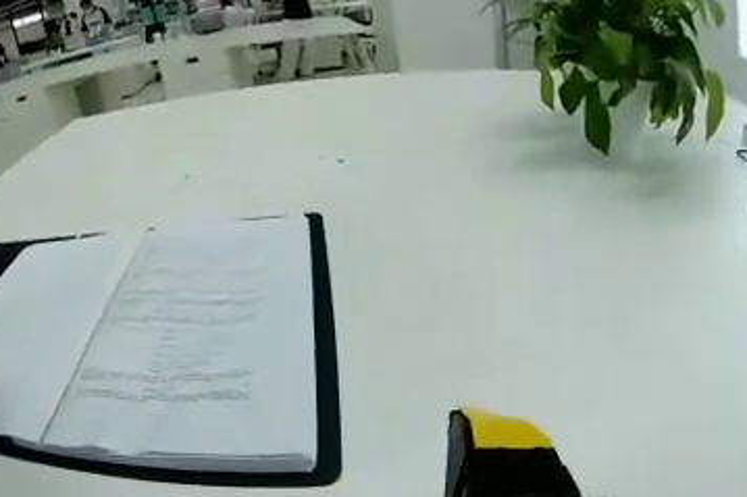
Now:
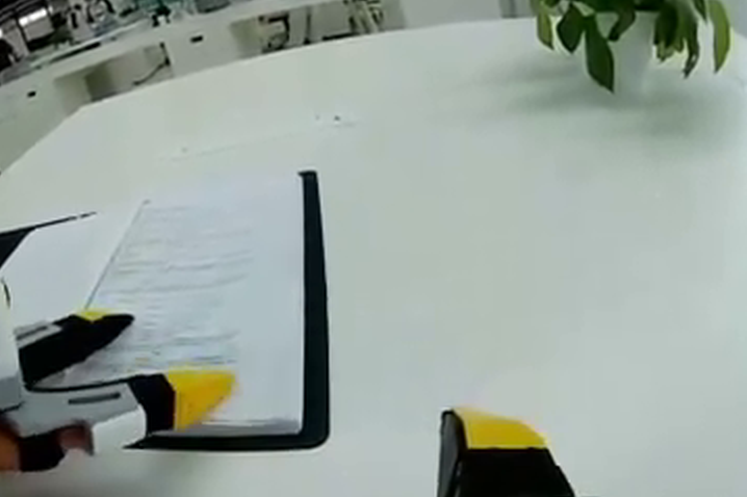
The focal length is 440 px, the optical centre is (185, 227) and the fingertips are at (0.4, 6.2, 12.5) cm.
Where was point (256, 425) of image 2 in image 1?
[270, 461]
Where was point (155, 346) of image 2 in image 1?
[166, 378]
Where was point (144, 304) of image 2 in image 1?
[154, 334]
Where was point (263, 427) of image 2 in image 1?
[276, 464]
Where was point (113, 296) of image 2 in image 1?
[122, 323]
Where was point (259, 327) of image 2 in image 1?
[271, 366]
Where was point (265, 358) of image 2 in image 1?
[278, 397]
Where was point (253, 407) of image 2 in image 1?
[266, 444]
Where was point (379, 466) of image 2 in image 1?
out of view
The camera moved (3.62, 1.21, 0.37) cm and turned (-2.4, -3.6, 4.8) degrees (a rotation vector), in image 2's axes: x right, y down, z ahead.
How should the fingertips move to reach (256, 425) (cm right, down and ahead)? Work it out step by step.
Match in image 1: (270, 461)
Lens distortion: too large to triangulate
Depth ≈ 22.5 cm
Right of the camera ≈ 4.0 cm
Down from the camera ≈ 11.0 cm
From the fingertips = (right, down, depth) - fingertips = (4.0, 11.0, 22.5) - (0.4, 6.2, 12.5) = (3.6, 4.8, 10.0) cm
Between the fingers? no
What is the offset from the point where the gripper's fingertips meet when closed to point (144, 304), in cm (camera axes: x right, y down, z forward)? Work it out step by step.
Match in image 1: (154, 334)
Lens distortion: small
Without the rotation = (154, 334) rotated by (2.4, 3.6, -4.8) degrees = (190, 316)
Parallax in x = 190 - 144 = 46 px
Pixels from centre = 190 - 185 = 5 px
Depth = (focal length × move right - pixels from centre × move ahead) / parallax = (440 × 3.62 - 5 × 0.37) / 46 = (1592.8 - 1.85) / 46 = 1590.95 / 46 = 34.6 cm
Right of the camera = (x - centre x) × depth / focal length = (144 - 185) × 34.6 / 440 = -3.2 cm
Down from the camera = (y - centre y) × depth / focal length = (304 - 227) × 34.6 / 440 = 6.1 cm
From the fingertips = (right, down, depth) - fingertips = (-3.2, 6.1, 34.6) - (0.4, 6.2, 12.5) = (-3.6, -0.1, 22.1) cm
Between the fingers? no
